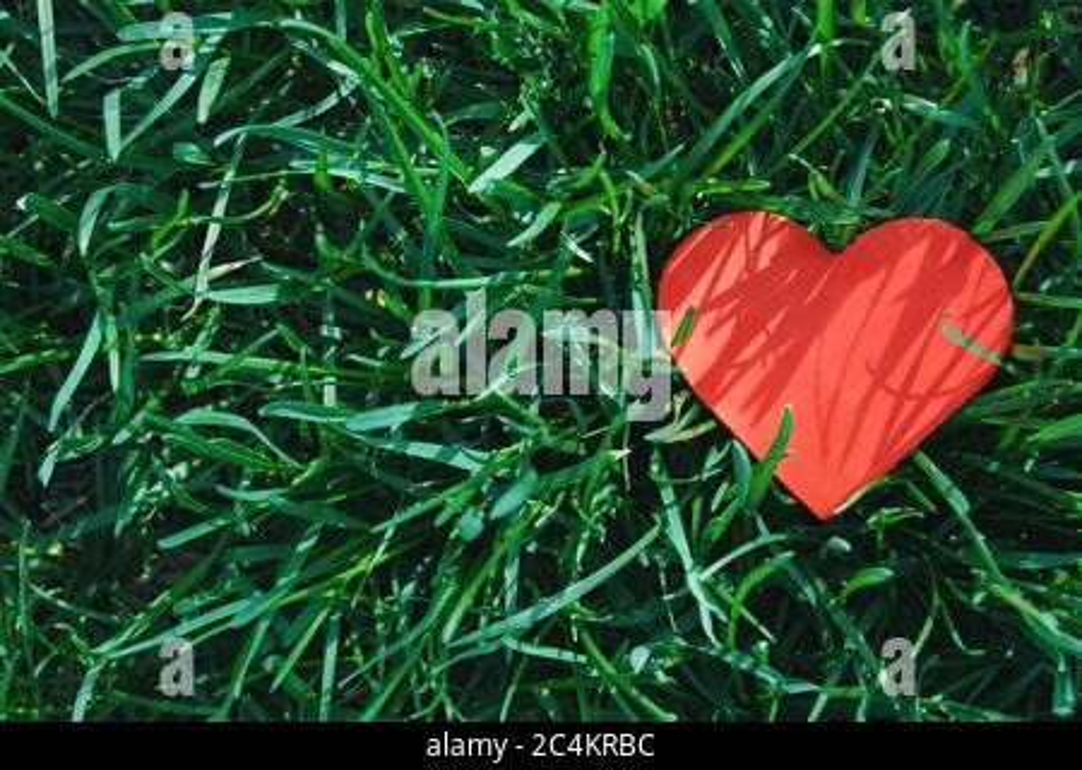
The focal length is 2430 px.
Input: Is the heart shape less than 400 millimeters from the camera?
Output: No.
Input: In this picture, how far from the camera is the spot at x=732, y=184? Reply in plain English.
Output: Approximately 702 millimeters.
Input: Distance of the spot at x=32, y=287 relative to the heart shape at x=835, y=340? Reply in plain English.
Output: About 243 millimeters apart.
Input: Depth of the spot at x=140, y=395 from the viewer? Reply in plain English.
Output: That's 726 millimeters.
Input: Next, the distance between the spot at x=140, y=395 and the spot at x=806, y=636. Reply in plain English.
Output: 210 millimeters
